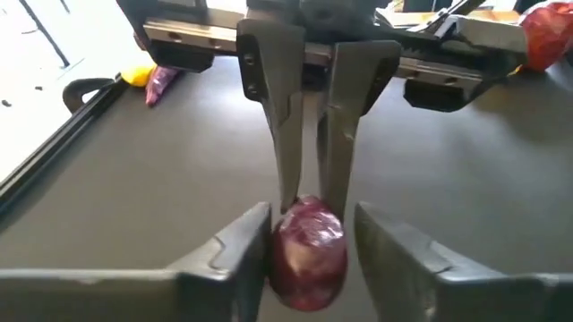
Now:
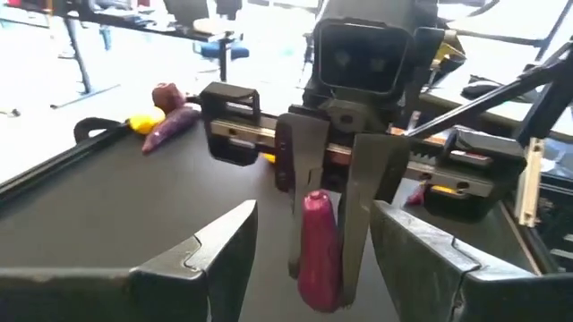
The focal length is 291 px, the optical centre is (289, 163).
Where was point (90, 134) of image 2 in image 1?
[84, 99]
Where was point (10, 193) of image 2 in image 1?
[23, 181]
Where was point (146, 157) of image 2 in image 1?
[152, 111]
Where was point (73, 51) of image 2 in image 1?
[34, 22]
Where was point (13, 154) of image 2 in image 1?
[21, 145]
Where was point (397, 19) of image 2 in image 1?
out of view
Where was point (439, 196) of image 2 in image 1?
moved
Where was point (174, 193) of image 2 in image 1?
[196, 142]
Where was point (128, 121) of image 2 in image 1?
[119, 75]
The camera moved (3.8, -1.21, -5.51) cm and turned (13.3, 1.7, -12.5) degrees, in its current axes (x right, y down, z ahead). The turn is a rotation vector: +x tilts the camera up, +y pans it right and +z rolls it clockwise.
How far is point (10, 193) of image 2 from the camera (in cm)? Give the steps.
Same point in image 1: (23, 181)
Lens distortion: small
With the camera's turn undone = (23, 181) rotated by (-13.3, -1.7, 12.5) degrees = (-3, 189)
Shift in x = -3 - 10 = -13 px
Pixels from centre = -3 - 289 = -292 px
Depth = (focal length * move right - pixels from centre * move ahead) / shift = (291 * 3.8 - (-292) * (-5.51)) / (-13) = (1105.8 - 1608.92) / (-13) = -503.12 / (-13) = 38.7 cm
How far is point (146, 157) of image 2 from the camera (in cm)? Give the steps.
Same point in image 1: (152, 111)
Lens distortion: small
With the camera's turn undone = (152, 111) rotated by (-13.3, -1.7, 12.5) degrees = (152, 149)
Shift in y = 149 - 157 = -8 px, too small to triangulate
Estimated depth: about 50.5 cm
